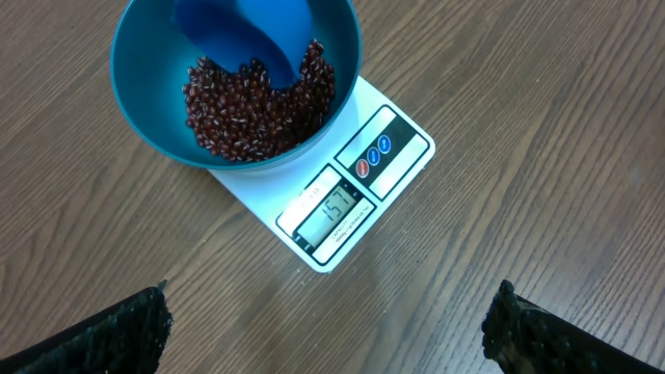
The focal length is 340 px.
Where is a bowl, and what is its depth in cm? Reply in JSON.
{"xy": [153, 52], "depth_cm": 25.3}
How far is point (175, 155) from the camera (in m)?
0.209
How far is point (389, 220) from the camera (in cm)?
29.6
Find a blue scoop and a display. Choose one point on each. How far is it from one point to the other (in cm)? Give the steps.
Blue scoop: at (241, 30), depth: about 21.8 cm
Display: at (330, 211), depth: about 28.2 cm
Difference across the image: about 13.5 cm
Depth difference = 28.2 - 21.8 = 6.4 cm
Total distance = sqrt(difference across the image^2 + depth difference^2) = sqrt(13.5^2 + 6.4^2) = 14.9 cm
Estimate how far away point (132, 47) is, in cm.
23.6
